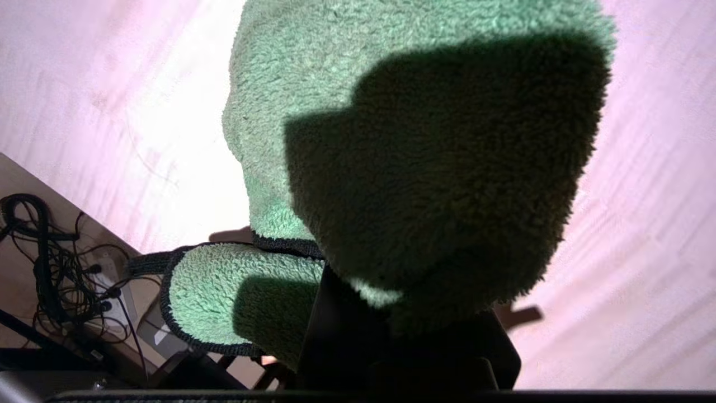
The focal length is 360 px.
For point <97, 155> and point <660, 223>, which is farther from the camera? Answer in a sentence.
Ranking point <97, 155> and point <660, 223> by depth, the farther comes out as point <97, 155>.
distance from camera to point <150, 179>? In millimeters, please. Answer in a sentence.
The z-distance from the camera to point <150, 179> is 243 mm.
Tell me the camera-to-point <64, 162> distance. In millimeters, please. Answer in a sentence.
Along the camera's viewing axis, point <64, 162> is 251 mm out.
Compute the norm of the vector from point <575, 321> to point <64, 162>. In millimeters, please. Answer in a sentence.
The 3D distance between point <575, 321> and point <64, 162> comes to 354 mm.
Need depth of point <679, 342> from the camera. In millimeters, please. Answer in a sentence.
Relative to the camera, point <679, 342> sits at a depth of 210 mm.
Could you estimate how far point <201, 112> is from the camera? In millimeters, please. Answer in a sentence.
Seen from the camera, point <201, 112> lies at a depth of 229 mm.
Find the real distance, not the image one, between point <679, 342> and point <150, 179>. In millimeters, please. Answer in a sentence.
The direct distance between point <679, 342> and point <150, 179> works out to 346 mm.
